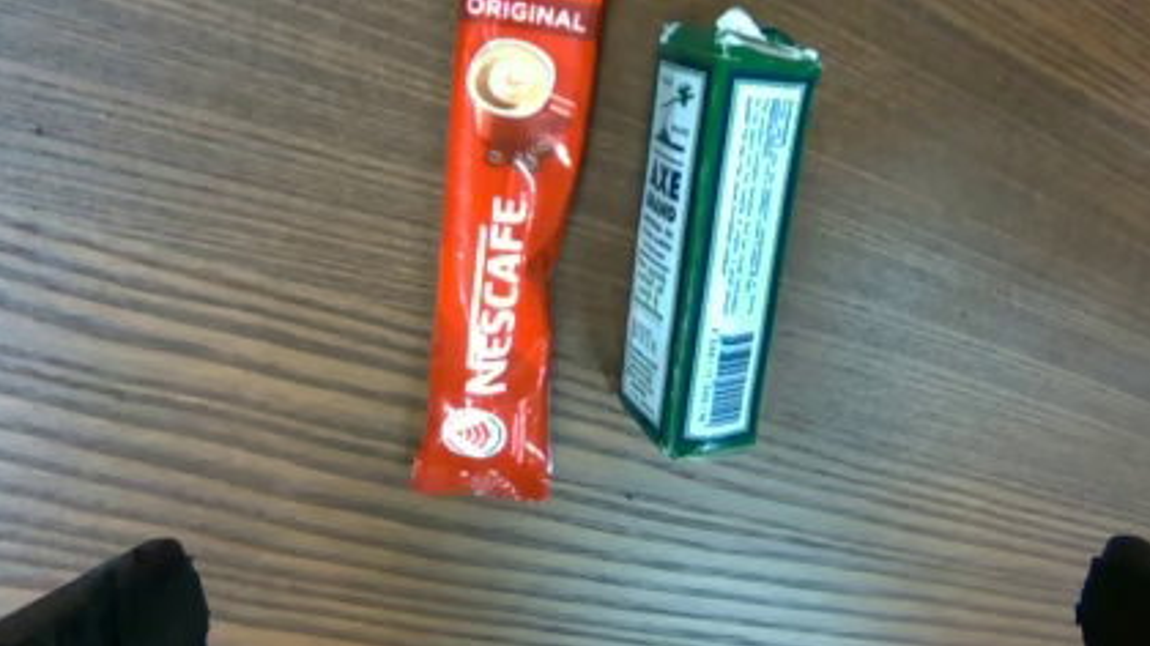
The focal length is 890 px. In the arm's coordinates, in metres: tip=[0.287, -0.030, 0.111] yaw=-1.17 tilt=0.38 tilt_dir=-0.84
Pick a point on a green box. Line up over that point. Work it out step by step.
Green box: at (710, 247)
Going straight down, the gripper lands at: (462, 260)
Offset right in the image ≈ 0.050 m
Offset up in the image ≈ 0.005 m
Image right, in the arm's axes = (cos(yaw), sin(yaw)) = (cos(-1.17), sin(-1.17)) = (0.390, -0.921)
Image up, in the arm's axes = (-sin(yaw), cos(yaw)) = (0.921, 0.390)
Move = offset right · image right + offset up · image up = 0.050 · (0.390, -0.921) + 0.005 · (0.921, 0.390) = (0.024, -0.044) m
Target = tip + move = (0.287, -0.030) + (0.024, -0.044) = (0.311, -0.074) m
Length of the move = √(0.024² + (-0.044)²) = 0.050 m
Lined up before the move (within 0.02 m)? 0.050 ≥ 0.02, so no
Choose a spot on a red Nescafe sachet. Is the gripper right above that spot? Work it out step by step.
Red Nescafe sachet: at (507, 162)
Going straight down, the gripper lands at: (462, 260)
Offset right in the image ≈ 0.011 m
Offset up in the image ≈ 0.021 m
Image right, in the arm's axes = (cos(yaw), sin(yaw)) = (cos(-1.17), sin(-1.17)) = (0.390, -0.921)
Image up, in the arm's axes = (-sin(yaw), cos(yaw)) = (0.921, 0.390)
Move = offset right · image right + offset up · image up = 0.011 · (0.390, -0.921) + 0.021 · (0.921, 0.390) = (0.024, -0.002) m
Target = tip + move = (0.287, -0.030) + (0.024, -0.002) = (0.311, -0.032) m
Length of the move = √(0.024² + (-0.002)²) = 0.024 m
Lined up (within 0.02 m)? 0.024 ≥ 0.02, so no
